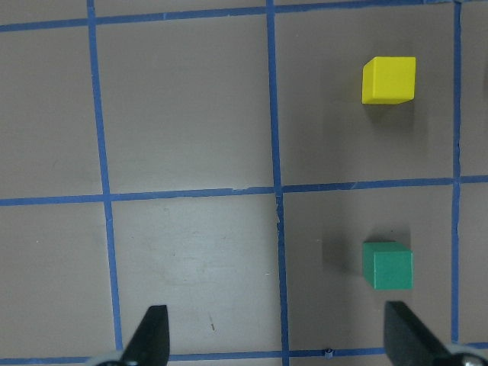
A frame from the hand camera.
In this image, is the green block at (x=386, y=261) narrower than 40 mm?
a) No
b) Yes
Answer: a) No
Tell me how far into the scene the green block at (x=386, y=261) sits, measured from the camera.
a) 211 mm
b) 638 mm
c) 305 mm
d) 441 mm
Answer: d) 441 mm
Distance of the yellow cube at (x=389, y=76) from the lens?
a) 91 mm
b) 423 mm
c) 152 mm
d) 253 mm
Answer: b) 423 mm
